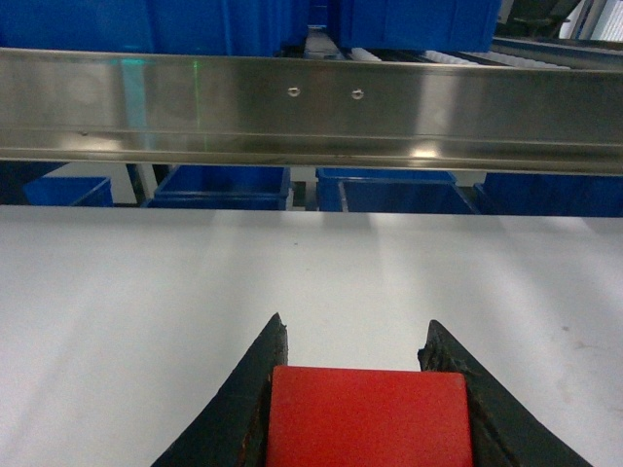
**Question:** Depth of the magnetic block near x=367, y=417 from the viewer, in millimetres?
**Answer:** 68

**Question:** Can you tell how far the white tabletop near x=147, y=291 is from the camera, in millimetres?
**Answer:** 369

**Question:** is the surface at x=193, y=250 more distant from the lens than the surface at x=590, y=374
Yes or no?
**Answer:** Yes

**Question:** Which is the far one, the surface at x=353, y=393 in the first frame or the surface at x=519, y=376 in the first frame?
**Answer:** surface at x=519, y=376 in the first frame

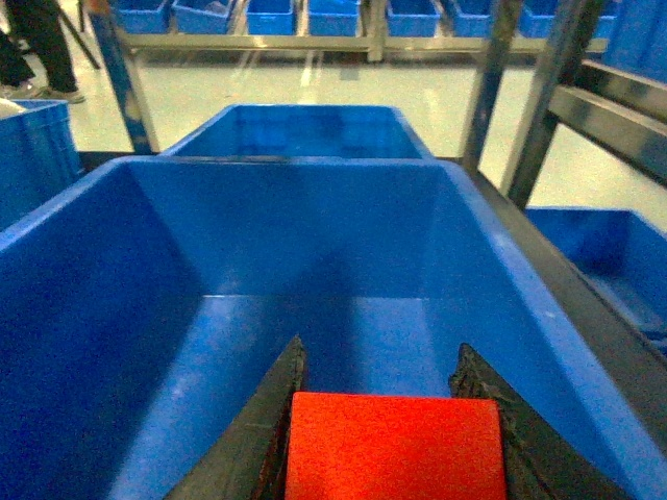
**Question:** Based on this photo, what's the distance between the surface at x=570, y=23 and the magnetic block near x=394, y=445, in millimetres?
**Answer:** 784

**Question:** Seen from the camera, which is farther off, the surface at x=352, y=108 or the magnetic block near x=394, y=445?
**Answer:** surface at x=352, y=108

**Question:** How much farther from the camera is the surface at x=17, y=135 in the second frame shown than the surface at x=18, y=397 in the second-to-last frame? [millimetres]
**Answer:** 393

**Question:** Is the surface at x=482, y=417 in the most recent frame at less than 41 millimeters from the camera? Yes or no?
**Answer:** No

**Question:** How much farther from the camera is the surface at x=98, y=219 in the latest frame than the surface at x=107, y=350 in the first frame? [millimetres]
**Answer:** 58

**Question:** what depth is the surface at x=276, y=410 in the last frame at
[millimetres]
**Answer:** 71

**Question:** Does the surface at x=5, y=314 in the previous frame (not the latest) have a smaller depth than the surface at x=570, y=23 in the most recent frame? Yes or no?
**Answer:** Yes

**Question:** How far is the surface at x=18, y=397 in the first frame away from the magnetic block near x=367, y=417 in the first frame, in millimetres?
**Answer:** 329

